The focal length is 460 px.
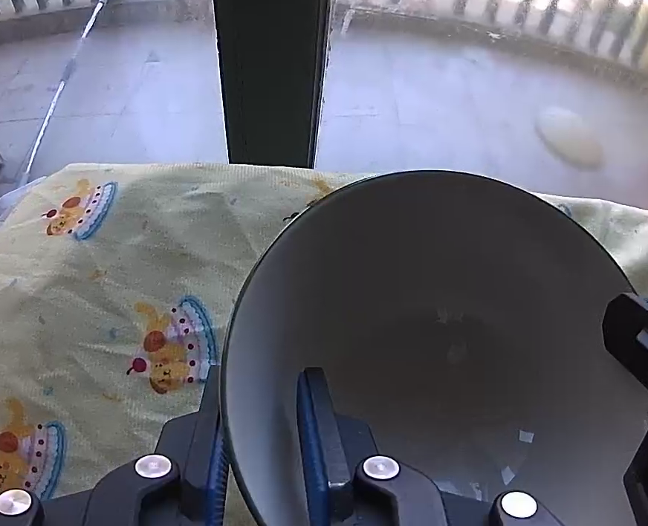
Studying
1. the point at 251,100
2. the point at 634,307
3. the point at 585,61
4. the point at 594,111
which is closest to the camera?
the point at 634,307

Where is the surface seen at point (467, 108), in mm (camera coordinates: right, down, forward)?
(479, -500, 1389)

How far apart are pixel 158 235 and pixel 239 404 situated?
0.385ft

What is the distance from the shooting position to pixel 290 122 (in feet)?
1.14

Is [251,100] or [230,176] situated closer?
[230,176]

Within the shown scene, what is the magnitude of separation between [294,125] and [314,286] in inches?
10.10

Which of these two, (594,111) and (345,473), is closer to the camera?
(345,473)

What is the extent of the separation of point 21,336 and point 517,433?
0.18 meters

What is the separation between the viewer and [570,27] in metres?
1.58

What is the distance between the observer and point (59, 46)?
1.41 m

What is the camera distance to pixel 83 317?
16.2 cm

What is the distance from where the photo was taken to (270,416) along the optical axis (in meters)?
0.10

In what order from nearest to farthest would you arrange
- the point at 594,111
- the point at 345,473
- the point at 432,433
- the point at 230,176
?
the point at 345,473 < the point at 432,433 < the point at 230,176 < the point at 594,111

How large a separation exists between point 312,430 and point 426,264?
67 mm

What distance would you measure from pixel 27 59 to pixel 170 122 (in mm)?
808

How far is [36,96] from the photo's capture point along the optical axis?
4.142 ft

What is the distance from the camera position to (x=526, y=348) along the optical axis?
0.443 ft

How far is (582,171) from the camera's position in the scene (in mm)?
1295

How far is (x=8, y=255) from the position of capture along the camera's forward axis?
167 millimetres

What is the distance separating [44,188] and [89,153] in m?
1.11

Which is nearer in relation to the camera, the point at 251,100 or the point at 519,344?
the point at 519,344

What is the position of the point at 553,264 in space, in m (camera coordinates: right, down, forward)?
(0.074, 0.001, 0.133)

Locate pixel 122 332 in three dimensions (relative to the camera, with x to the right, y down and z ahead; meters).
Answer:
(-0.078, 0.027, 0.164)
